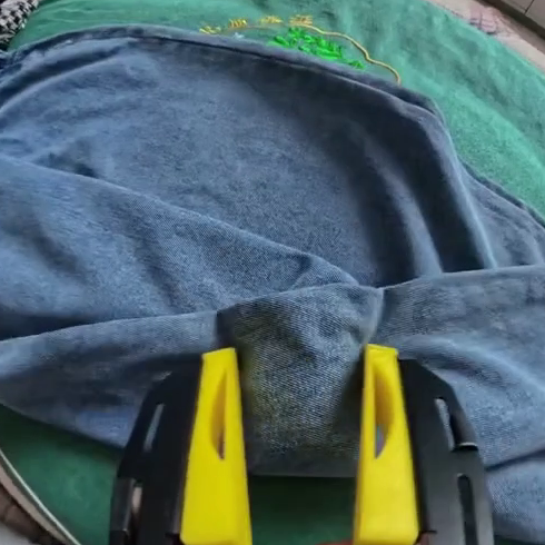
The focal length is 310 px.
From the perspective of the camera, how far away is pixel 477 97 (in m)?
0.421

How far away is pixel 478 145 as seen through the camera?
0.368 metres

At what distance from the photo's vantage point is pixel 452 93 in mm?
414

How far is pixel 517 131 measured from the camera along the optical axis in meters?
0.397

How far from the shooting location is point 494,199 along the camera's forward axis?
324 millimetres

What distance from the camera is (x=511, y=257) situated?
0.298 meters
